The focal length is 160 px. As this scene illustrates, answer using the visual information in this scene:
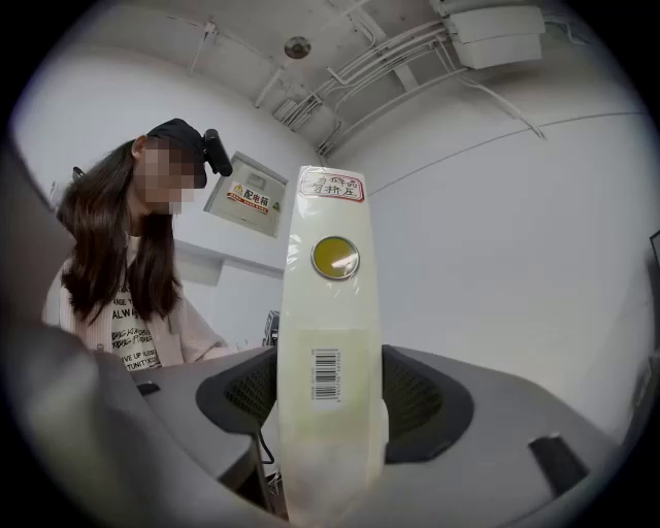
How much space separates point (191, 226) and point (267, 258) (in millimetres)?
468

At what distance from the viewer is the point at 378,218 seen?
1.039 meters

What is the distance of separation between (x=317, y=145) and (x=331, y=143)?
0.168 m

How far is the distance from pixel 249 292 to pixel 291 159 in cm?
116.5

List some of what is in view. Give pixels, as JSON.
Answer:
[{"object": "barcode sticker", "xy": [326, 372]}, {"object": "round yellow sticker", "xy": [335, 257]}, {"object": "red-bordered label", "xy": [333, 188]}]

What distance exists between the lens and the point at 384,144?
3.625 ft

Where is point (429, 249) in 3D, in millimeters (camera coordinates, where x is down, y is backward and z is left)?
(-95, -774, -542)

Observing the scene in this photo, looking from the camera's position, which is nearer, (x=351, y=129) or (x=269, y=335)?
(x=269, y=335)

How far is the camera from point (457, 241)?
0.676 m

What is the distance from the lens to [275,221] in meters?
1.012

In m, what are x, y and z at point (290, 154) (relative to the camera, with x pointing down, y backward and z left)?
(-1.015, -1.203, 0.374)

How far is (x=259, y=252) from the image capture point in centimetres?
89.2

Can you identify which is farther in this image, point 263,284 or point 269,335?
point 263,284

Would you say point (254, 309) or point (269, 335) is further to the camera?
point (254, 309)

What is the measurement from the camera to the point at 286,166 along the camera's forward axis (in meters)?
1.139

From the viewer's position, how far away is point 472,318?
0.564 metres

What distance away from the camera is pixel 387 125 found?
1.108m

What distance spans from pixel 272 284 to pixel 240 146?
1.031 m
